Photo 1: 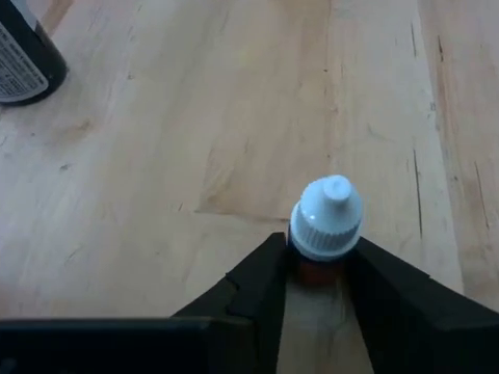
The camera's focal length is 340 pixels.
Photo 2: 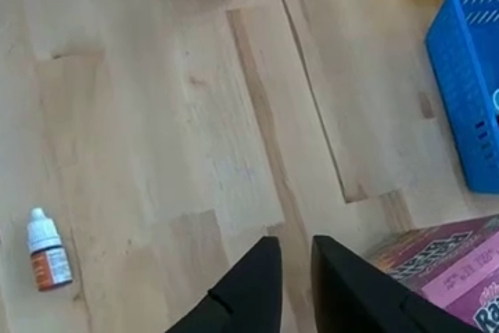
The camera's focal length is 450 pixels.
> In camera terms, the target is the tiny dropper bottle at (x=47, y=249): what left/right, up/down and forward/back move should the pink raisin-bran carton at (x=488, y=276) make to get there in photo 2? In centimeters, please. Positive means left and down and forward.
21.4, -0.1, 7.4
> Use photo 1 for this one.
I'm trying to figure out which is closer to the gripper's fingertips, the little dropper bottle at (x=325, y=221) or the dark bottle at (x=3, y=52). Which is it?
little dropper bottle
